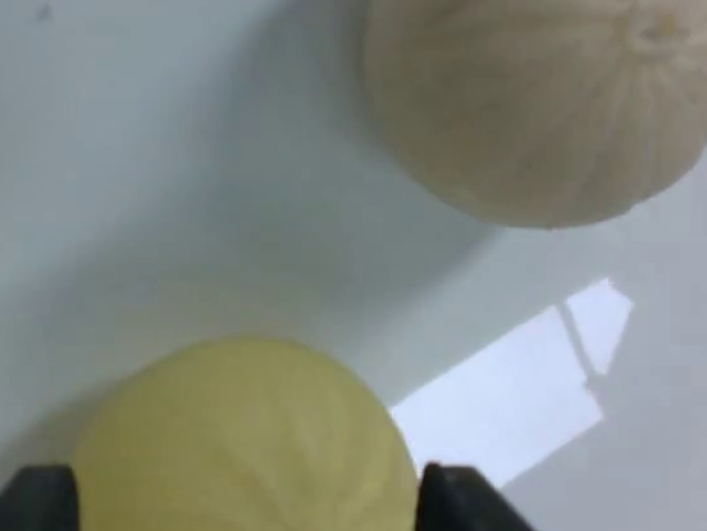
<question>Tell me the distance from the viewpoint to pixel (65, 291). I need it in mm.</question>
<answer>It's about 166 mm away.</answer>
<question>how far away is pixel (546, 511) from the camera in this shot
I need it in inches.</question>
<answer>Close to 8 in.</answer>
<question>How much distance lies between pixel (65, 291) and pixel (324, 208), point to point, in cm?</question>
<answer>They're about 4 cm apart.</answer>
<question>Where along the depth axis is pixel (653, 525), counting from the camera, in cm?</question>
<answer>About 22 cm from the camera.</answer>
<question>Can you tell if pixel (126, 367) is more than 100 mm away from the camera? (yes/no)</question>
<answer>Yes</answer>
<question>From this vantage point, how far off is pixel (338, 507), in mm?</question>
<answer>The depth is 146 mm.</answer>
